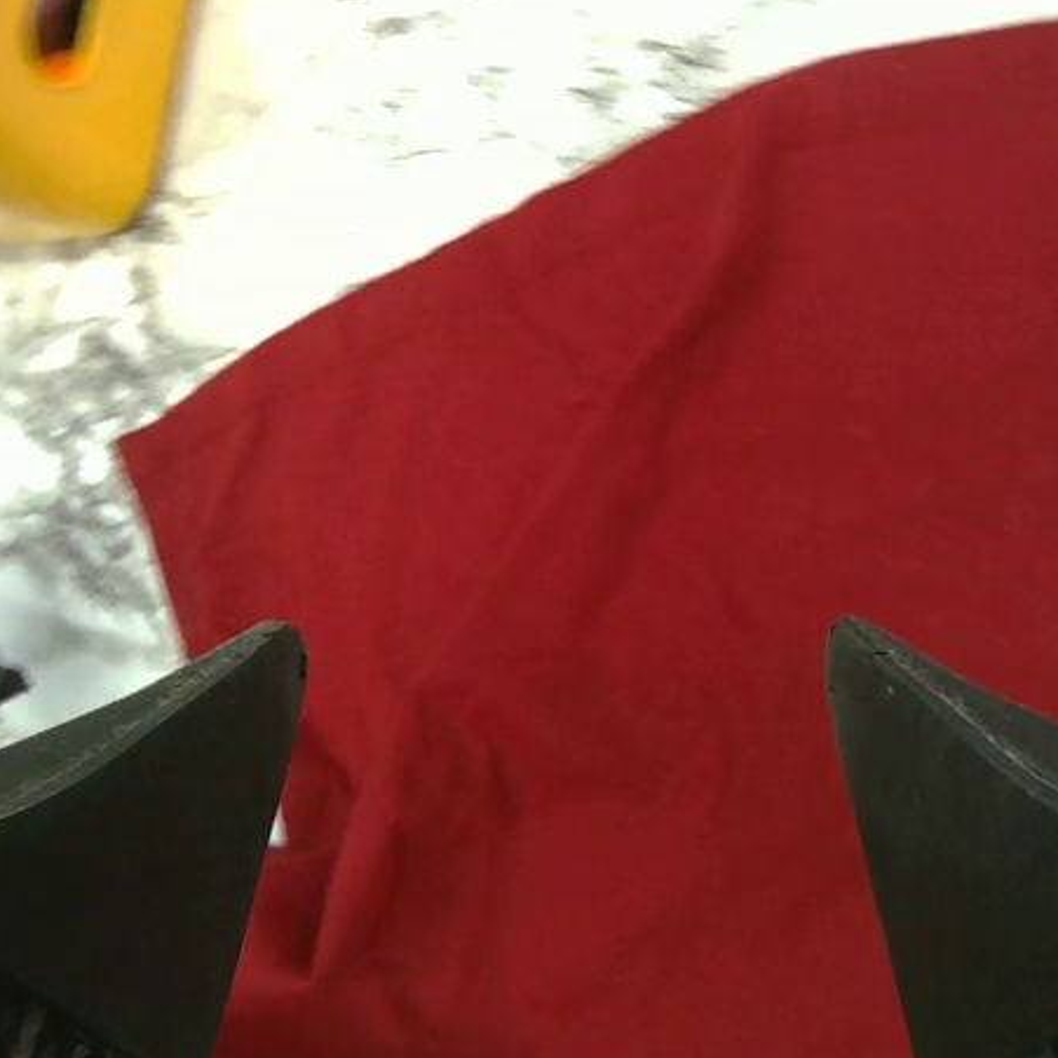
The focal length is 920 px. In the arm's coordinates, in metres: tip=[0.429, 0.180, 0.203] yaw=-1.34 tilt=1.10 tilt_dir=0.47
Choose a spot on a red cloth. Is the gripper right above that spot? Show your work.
Red cloth: pixel (897, 341)
Spot straight below the gripper: (807, 663)
Gap right in the picture ≈ 0.036 m
Gap up in the picture ≈ 0.106 m
Picture right, in the arm's axes = (cos(yaw), sin(yaw)) = (cos(-1.34), sin(-1.34)) = (0.229, -0.973)
Picture up, in the arm's axes = (-sin(yaw), cos(yaw)) = (0.973, 0.229)
Move = gap right × picture right + gap up × picture up = 0.036 × (0.229, -0.973) + 0.106 × (0.973, 0.229) = (0.111, -0.011) m
Goal = tip + move = (0.429, 0.180) + (0.111, -0.011) = (0.540, 0.169) m
Distance to move = √(0.111² + (-0.011)²) = 0.112 m
Lined up (within 0.02 m)? 0.112 ≥ 0.02, so no
